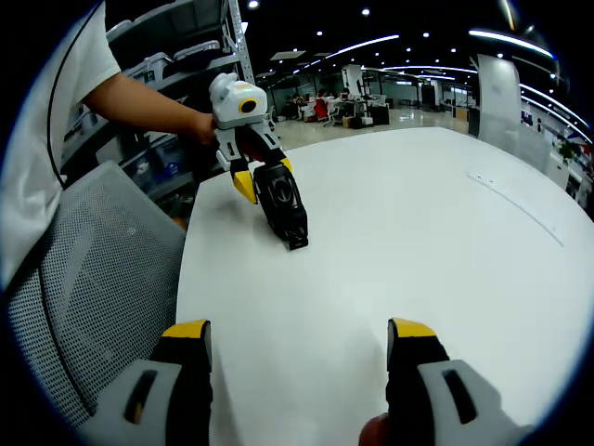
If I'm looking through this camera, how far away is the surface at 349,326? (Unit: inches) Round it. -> 6in
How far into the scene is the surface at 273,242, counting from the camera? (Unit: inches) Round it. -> 10in
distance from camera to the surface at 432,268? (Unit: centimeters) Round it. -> 17cm
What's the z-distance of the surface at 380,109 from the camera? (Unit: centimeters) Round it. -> 376cm
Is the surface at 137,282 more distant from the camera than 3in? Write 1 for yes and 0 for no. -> 1
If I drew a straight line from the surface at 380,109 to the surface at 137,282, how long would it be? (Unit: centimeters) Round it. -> 508cm
